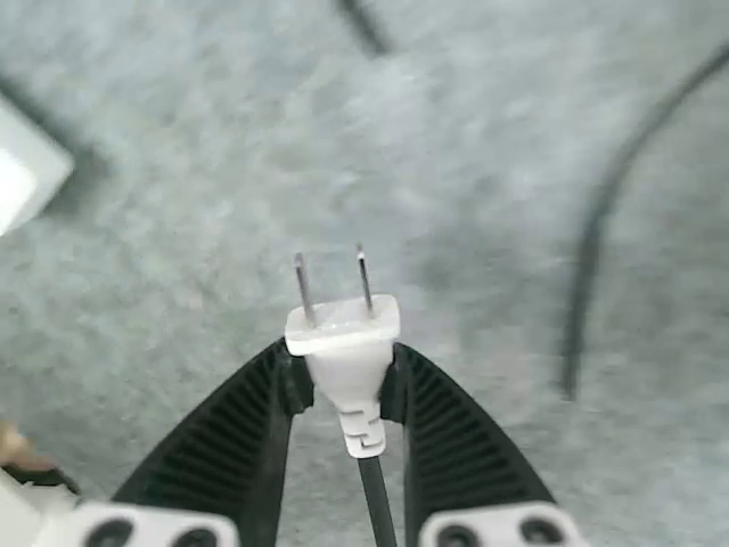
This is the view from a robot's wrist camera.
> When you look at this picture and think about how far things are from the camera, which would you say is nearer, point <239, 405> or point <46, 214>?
Point <239, 405>.
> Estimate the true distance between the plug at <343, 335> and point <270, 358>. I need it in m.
0.017 m.
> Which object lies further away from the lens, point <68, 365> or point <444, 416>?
Point <68, 365>.
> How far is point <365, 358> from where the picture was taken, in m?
0.114 m.
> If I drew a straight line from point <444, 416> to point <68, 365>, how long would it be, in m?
0.159 m.
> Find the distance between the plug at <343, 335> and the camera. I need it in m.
0.112 m.
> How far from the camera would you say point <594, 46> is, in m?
0.142 m.
